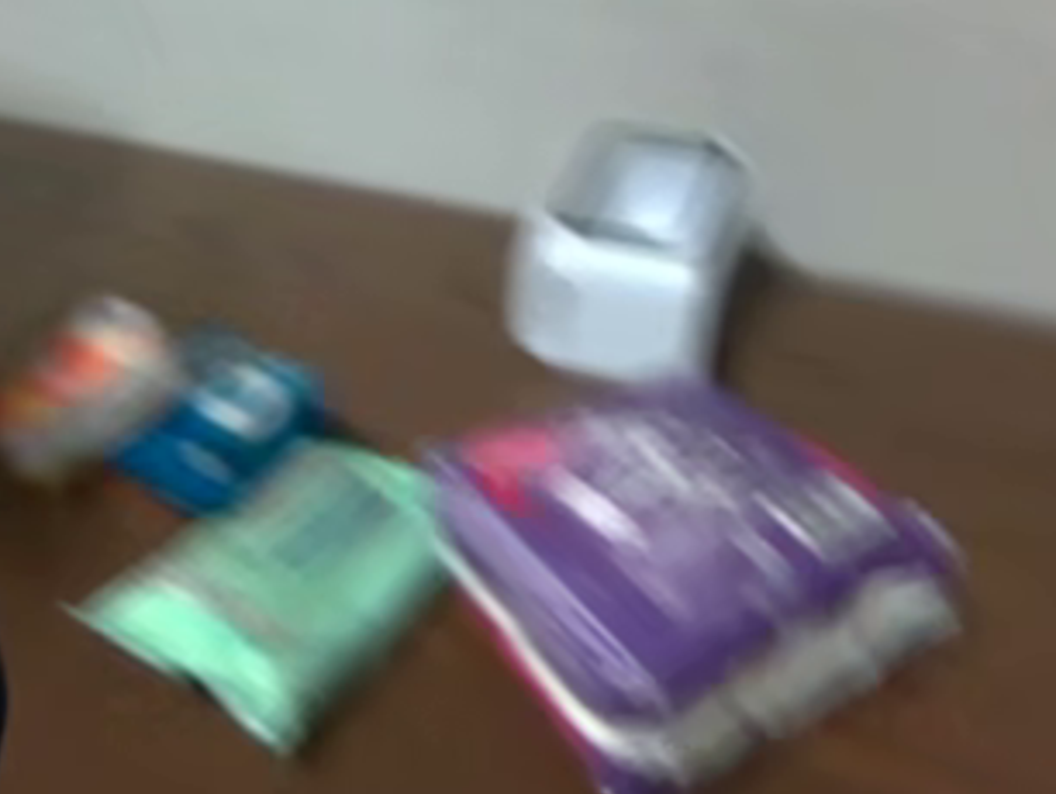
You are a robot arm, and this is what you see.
the mint-green packet @ (281, 595) measured width: 6.9 centimeters
the mint-green packet @ (281, 595) distance to camera: 34.9 centimeters
